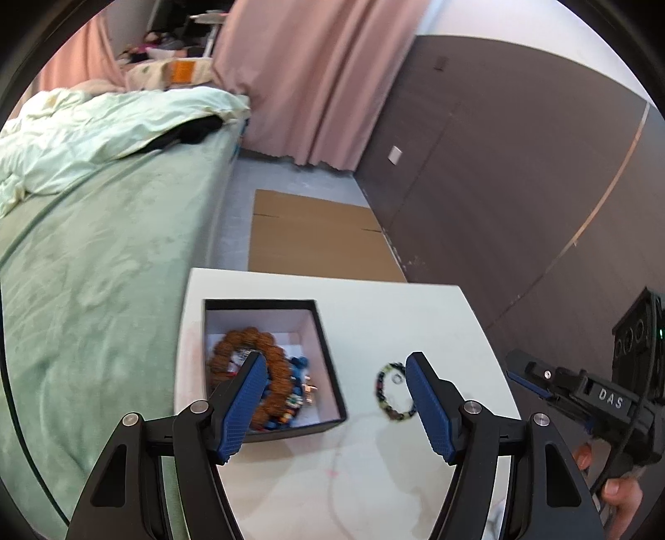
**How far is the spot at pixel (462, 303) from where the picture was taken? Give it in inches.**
16.2 inches.

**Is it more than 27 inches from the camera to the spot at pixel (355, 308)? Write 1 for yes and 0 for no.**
0

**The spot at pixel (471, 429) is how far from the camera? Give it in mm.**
63 millimeters.

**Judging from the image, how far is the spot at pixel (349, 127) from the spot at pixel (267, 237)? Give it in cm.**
92.1 centimeters.

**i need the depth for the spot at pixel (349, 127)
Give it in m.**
1.351 meters.

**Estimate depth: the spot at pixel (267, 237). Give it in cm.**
102.7 centimeters.

